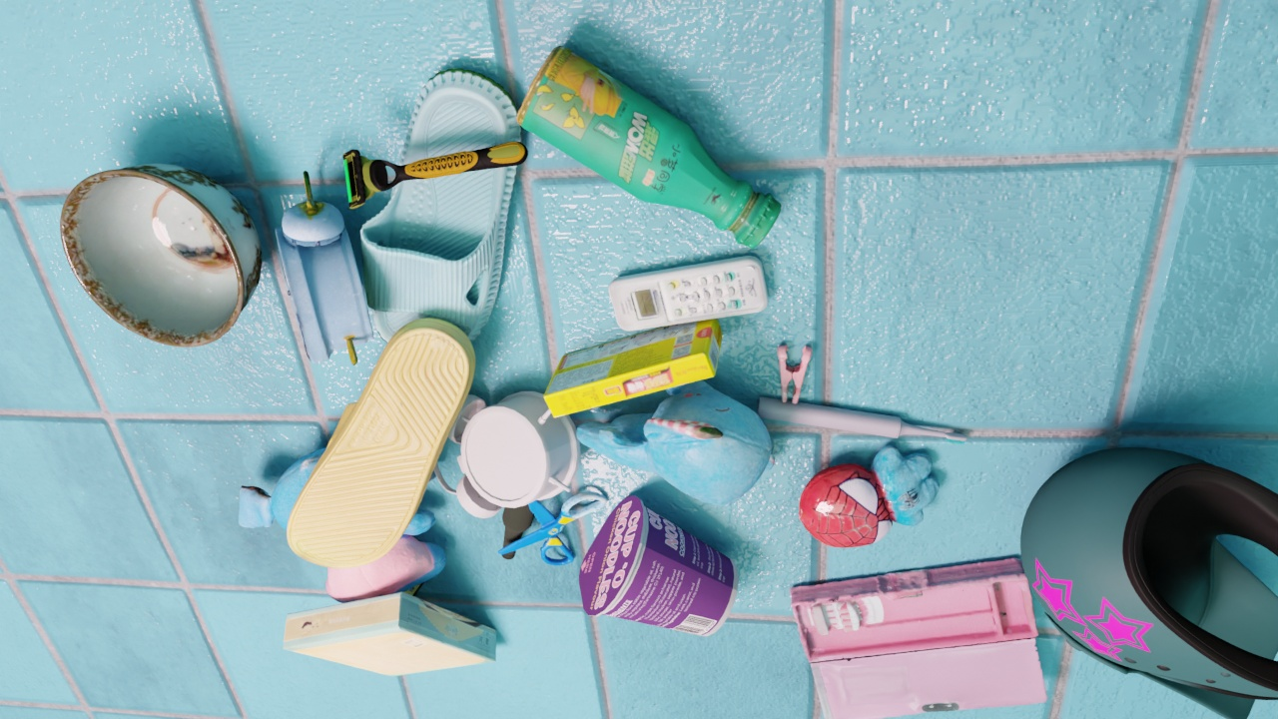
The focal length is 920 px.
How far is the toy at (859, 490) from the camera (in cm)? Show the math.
Opposite edges: (800, 519), (932, 468)
Actual size across the view ≈ 13.1 cm
Size in pixels = √((932 − 800)² + (519 − 468)²) = 142 px
Distance = focal length × actual size ÷ size in pixels = 920 × 13.1 ÷ 142 = 84.9 cm
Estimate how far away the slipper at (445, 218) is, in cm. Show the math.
Opposite edges: (455, 69), (419, 319)
Actual size across the view ≈ 21.2 cm
Size in pixels = √((455 − 419)² + (319 − 69)²) = 253 px
Distance = focal length × actual size ÷ size in pixels = 920 × 21.2 ÷ 253 = 77.1 cm
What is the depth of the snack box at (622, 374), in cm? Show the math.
Opposite edges: (545, 390), (721, 344)
Actual size across the view ≈ 15.9 cm
Size in pixels = √((721 − 545)² + (390 − 344)²) = 182 px
Distance = focal length × actual size ÷ size in pixels = 920 × 15.9 ÷ 182 = 80.4 cm
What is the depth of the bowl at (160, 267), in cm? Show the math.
Opposite edges: (63, 248), (261, 248)
Actual size across the view ≈ 17.1 cm
Size in pixels = 261 − 63 = 198 px
Distance = focal length × actual size ÷ size in pixels = 920 × 17.1 ÷ 198 = 79.5 cm
